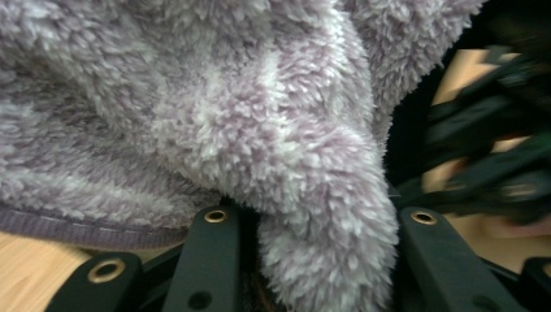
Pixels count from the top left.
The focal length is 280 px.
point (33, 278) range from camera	9in
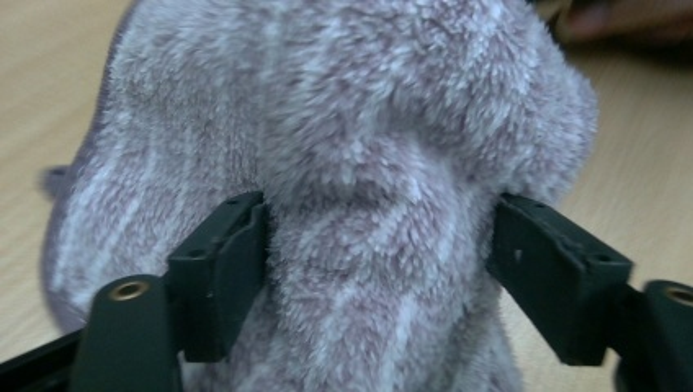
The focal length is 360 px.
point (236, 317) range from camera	3in
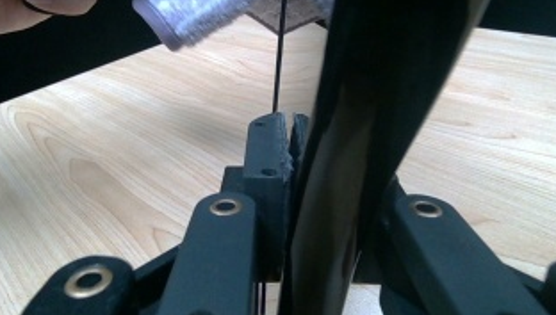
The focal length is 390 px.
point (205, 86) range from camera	16in
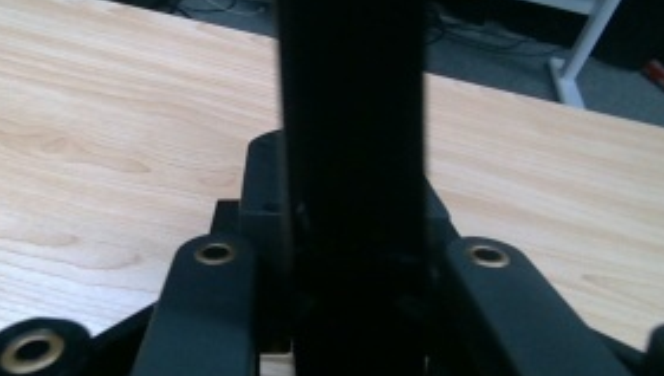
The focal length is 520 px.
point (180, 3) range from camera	68in
